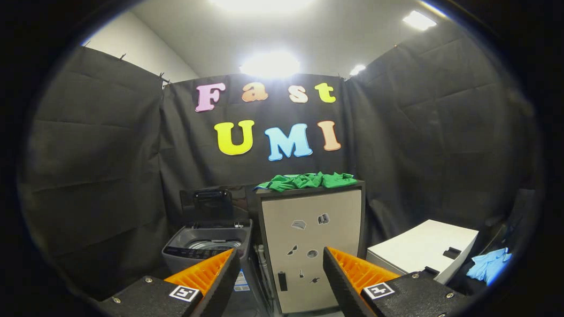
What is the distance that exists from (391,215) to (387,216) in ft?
0.112

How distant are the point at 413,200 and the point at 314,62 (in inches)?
112.64

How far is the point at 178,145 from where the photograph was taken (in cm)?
120.3

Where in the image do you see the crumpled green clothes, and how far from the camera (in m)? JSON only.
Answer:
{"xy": [307, 180], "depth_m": 0.619}

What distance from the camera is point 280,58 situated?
8.675 feet

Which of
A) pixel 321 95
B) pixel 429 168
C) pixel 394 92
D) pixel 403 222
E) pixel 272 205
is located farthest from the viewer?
pixel 321 95

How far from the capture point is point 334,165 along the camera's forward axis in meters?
1.429

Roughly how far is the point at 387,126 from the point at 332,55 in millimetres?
2349

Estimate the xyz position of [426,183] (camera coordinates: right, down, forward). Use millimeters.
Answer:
(928, 144, 827)

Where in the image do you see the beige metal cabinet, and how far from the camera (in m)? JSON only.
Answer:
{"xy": [311, 245], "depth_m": 0.569}

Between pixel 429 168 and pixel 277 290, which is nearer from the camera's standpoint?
pixel 277 290

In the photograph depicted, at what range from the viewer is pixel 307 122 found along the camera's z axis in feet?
4.864

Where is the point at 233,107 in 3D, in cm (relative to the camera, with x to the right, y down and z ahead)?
(-40.8, -51.3, 141.0)

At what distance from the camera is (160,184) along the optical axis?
1078mm

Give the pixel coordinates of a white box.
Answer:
(426, 245)

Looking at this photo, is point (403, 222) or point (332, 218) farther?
point (403, 222)

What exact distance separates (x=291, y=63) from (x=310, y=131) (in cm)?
203.2

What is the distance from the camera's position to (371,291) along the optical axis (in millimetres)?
54

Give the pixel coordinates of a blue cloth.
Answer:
[490,264]

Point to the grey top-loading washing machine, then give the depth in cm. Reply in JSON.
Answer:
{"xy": [207, 245], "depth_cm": 70.9}

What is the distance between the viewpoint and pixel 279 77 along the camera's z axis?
156.2 cm

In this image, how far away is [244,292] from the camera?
530mm
